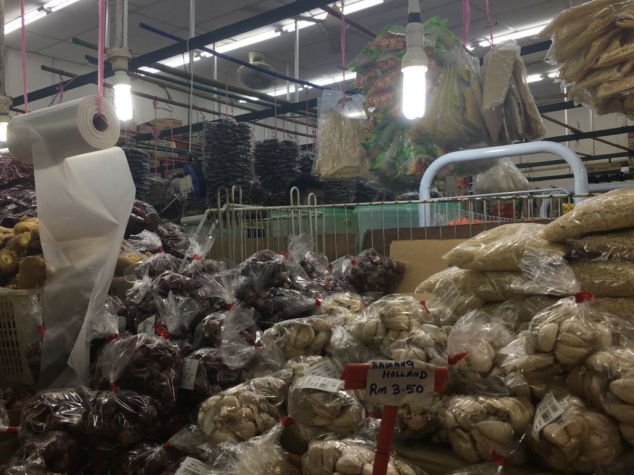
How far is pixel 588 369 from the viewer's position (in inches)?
43.0

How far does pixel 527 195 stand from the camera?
8.14 feet

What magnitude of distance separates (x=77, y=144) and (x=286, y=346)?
0.89m

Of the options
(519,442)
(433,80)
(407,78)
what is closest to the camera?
(519,442)

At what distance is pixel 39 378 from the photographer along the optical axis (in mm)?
1829

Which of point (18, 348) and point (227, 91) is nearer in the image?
point (18, 348)

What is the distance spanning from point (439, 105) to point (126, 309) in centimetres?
181

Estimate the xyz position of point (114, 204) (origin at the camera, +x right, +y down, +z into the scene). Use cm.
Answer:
(-68, -11, 185)

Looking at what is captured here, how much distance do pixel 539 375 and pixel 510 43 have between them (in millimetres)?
2150

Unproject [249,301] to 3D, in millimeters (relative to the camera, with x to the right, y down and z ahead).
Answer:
(-234, 222, 1925)

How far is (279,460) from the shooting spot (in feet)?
3.81

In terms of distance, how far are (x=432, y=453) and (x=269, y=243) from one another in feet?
6.55

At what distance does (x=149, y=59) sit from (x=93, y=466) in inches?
110

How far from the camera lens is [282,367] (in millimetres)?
1550

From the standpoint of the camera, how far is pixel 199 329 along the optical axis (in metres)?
1.80

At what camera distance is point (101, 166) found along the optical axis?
185 cm

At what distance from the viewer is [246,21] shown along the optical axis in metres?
3.10

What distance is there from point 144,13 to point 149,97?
7.00 feet

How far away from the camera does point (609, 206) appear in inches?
54.4

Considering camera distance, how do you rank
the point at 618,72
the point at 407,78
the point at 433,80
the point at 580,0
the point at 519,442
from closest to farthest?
the point at 519,442, the point at 618,72, the point at 407,78, the point at 433,80, the point at 580,0

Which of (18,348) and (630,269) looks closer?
(630,269)

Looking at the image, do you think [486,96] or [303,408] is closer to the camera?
[303,408]

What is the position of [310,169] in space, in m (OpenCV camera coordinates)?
(-0.06, -0.56, 4.55)
